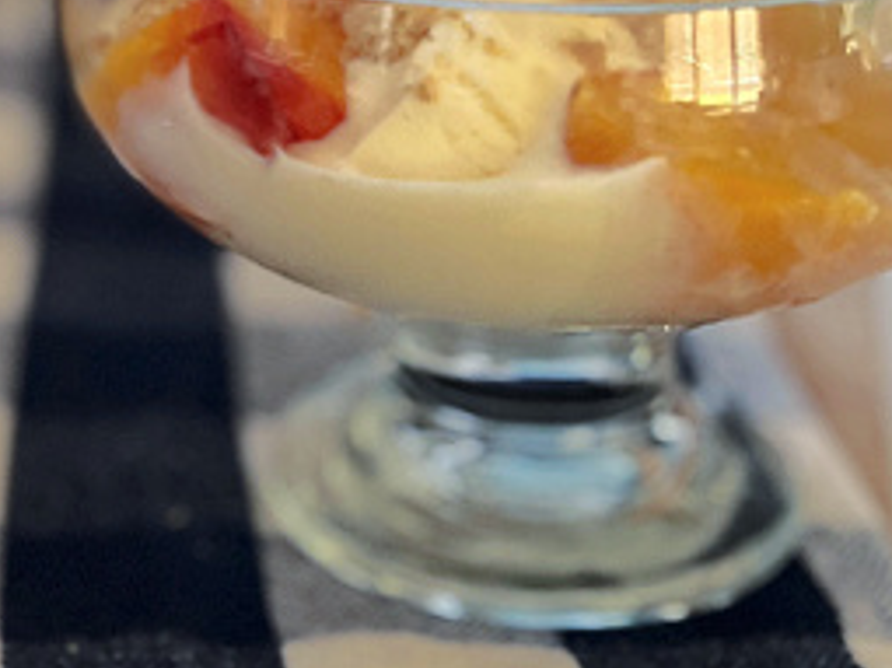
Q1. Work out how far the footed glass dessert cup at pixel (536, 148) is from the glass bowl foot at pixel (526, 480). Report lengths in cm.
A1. It comes to 6.4 centimetres.

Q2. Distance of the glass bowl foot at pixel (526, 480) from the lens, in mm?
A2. The camera is 381 millimetres from the glass bowl foot at pixel (526, 480).

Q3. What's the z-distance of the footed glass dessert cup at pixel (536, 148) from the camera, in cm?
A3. The footed glass dessert cup at pixel (536, 148) sits about 33.2 centimetres away.

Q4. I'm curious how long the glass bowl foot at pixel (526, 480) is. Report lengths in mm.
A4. It comes to about 64 millimetres.

